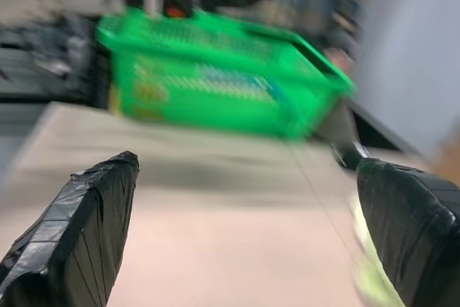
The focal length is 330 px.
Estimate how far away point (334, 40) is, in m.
0.870
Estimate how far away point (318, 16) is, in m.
0.876
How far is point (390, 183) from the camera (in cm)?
8.4
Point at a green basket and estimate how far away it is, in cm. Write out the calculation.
Pixel: (260, 88)
Endpoints: (113, 57), (351, 89)
Size in the image = √((351 - 113)² + (89 - 57)²) = 240 px
Real size ≈ 38.0 cm
Distance from the camera = focal length · real size / size in the image = 330 · 38.0 / 240 = 52.2 cm
